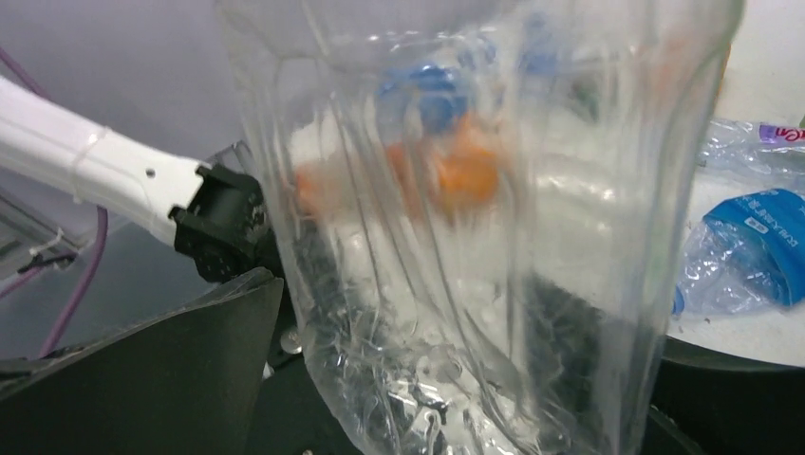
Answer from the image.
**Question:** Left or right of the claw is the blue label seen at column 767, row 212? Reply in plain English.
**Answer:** The blue label seen at column 767, row 212 is positioned to the gripper's right.

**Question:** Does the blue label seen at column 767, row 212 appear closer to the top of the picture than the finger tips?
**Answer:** Yes.

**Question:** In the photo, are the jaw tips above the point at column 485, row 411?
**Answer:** Yes.

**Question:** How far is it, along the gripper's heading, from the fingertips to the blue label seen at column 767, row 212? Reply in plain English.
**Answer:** Ignoring sideways offset, the blue label seen at column 767, row 212 is ahead of the fingertips along the gripper's axis by 14 cm.

